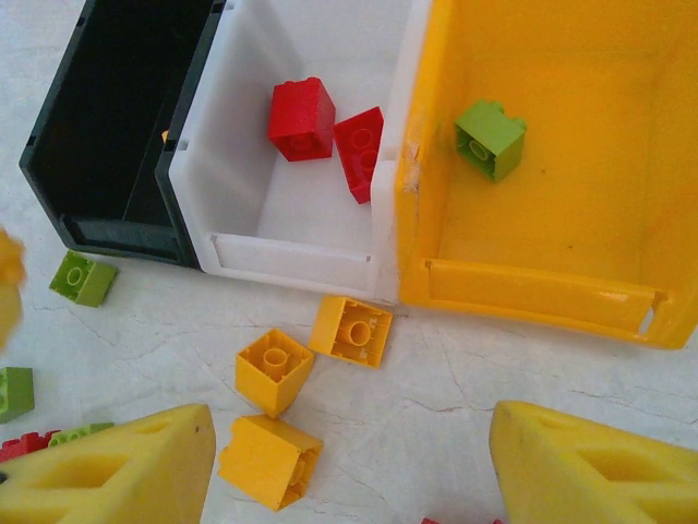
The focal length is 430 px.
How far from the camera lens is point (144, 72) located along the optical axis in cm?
32.9

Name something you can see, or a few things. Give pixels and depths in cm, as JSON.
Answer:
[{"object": "white container", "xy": [289, 268], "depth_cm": 23.1}, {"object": "orange container", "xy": [524, 289], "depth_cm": 18.7}, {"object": "green lego", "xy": [83, 277], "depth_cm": 30.3}]

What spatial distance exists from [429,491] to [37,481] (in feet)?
0.637

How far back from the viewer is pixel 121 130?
0.319 m

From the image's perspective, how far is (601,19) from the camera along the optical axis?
0.220 metres

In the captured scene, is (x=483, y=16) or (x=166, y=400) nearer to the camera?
(x=483, y=16)

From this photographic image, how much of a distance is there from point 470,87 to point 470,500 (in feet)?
0.755

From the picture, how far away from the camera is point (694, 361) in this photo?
0.638ft

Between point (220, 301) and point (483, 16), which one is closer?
point (483, 16)

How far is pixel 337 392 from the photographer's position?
0.243 metres

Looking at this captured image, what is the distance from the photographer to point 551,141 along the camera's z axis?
23.9 cm

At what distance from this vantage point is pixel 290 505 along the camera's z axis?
233 millimetres

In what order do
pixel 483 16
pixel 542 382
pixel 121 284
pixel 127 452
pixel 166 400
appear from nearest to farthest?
1. pixel 127 452
2. pixel 542 382
3. pixel 483 16
4. pixel 166 400
5. pixel 121 284

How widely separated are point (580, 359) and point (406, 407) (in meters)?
0.090

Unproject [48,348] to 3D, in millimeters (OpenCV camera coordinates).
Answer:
(-223, 64, 320)

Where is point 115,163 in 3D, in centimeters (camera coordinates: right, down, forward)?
(-17.1, -7.5, 31.7)

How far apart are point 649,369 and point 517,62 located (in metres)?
0.184

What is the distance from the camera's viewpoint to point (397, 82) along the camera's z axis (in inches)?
7.61
